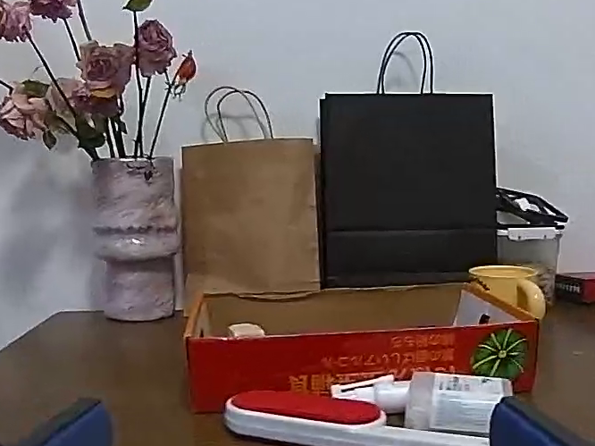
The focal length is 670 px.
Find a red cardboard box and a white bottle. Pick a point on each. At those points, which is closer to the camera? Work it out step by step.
Red cardboard box: pixel (348, 349), depth ≈ 58.7 cm
White bottle: pixel (442, 401), depth ≈ 49.5 cm
Depths: 49.5 < 58.7
Answer: white bottle
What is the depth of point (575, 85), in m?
1.06
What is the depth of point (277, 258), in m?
0.99
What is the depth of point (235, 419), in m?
0.52
